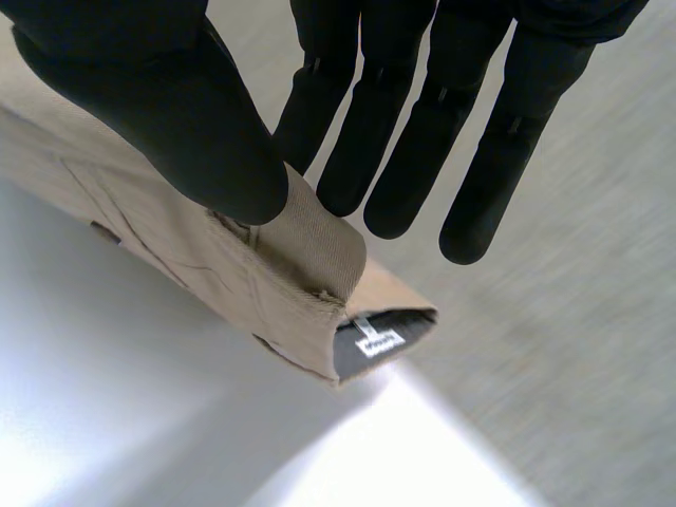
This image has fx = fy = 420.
Q: How far does the camera sit from point (581, 185)? In cm, please. Round it.
A: 47 cm
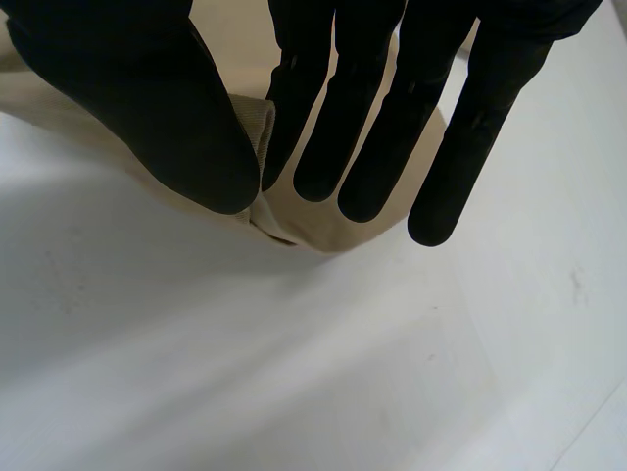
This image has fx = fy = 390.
Q: How far does the camera sit from point (308, 263)? In cm, please. Round it.
A: 24 cm
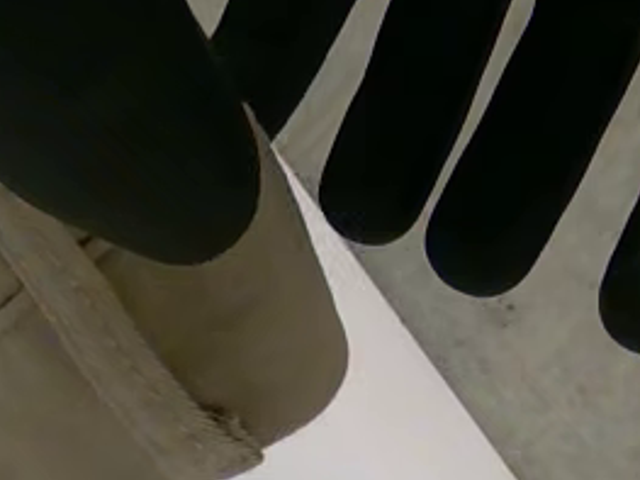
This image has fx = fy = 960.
Q: How far does the camera sit from point (264, 69)? In cm, please. Round it.
A: 14 cm
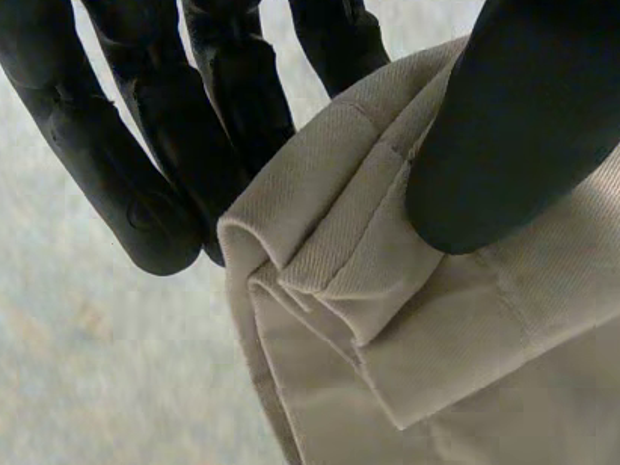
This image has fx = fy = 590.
Q: How far does the camera sit from point (61, 453)? In cm, please. Round it.
A: 64 cm
